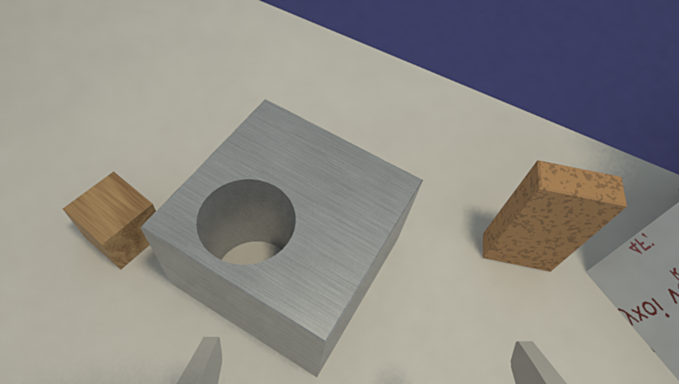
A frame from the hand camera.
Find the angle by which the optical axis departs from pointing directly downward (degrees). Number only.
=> 33
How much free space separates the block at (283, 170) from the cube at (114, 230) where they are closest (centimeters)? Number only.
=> 2.0
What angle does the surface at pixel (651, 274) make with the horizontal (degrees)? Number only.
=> 90
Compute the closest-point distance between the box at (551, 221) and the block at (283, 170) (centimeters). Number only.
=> 4.4
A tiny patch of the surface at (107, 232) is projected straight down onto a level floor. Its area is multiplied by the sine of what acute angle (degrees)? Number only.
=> 90
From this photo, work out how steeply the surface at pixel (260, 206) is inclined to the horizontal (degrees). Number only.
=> 90
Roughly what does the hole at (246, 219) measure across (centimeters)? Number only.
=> 3.7
